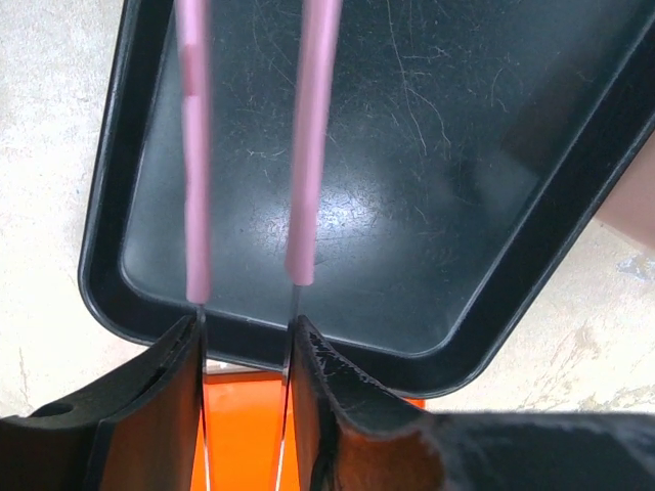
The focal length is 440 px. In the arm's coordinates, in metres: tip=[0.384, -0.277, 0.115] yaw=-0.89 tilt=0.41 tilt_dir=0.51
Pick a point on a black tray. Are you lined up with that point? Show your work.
Black tray: at (444, 257)
Going straight down, the gripper lands at: (241, 220)
Offset right in the image ≈ 0.118 m
Offset up in the image ≈ -0.025 m
Image right, in the arm's axes = (cos(yaw), sin(yaw)) = (cos(-0.89), sin(-0.89)) = (0.629, -0.777)
Image up, in the arm's axes = (-sin(yaw), cos(yaw)) = (0.777, 0.629)
Move = offset right × image right + offset up × image up = 0.118 × (0.629, -0.777) + (-0.025) × (0.777, 0.629) = (0.055, -0.107) m
Target = tip + move = (0.384, -0.277) + (0.055, -0.107) = (0.439, -0.384) m
Distance to move = √(0.055² + (-0.107)²) = 0.120 m
Lined up (within 0.02 m)? 0.120 ≥ 0.02, so no
